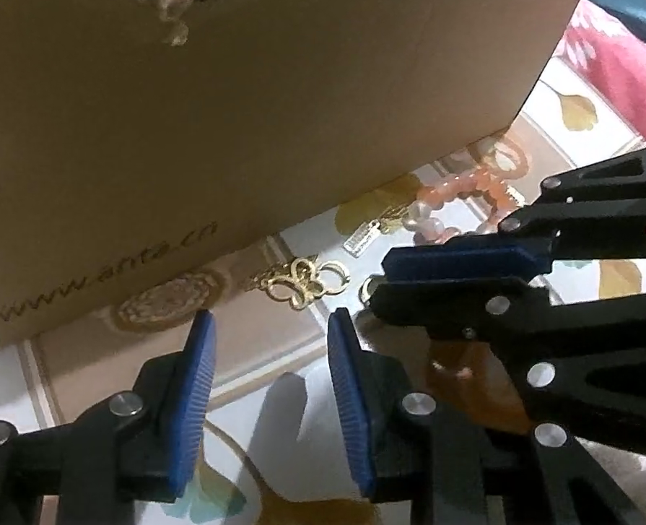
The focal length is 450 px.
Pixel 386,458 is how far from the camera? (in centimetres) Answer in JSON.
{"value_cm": 7.3}
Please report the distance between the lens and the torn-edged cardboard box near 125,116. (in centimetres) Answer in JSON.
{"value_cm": 7.8}
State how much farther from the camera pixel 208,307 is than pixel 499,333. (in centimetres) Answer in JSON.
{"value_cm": 3.1}
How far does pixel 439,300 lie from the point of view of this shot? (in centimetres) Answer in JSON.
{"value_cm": 13.4}
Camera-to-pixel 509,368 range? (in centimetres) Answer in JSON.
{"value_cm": 10.7}
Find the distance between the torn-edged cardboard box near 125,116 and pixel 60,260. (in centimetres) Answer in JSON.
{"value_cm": 4.7}
